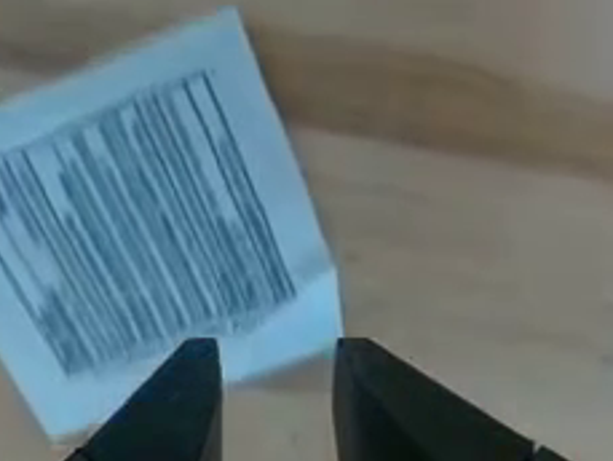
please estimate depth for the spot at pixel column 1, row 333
It's about 12.4 centimetres away.

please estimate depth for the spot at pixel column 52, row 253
It's about 11.9 centimetres away.

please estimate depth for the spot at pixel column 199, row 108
It's about 11.4 centimetres away.

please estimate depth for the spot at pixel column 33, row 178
It's about 11.4 centimetres away.

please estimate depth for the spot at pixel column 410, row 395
It's about 9.3 centimetres away.

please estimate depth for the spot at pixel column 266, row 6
It's about 11.6 centimetres away.

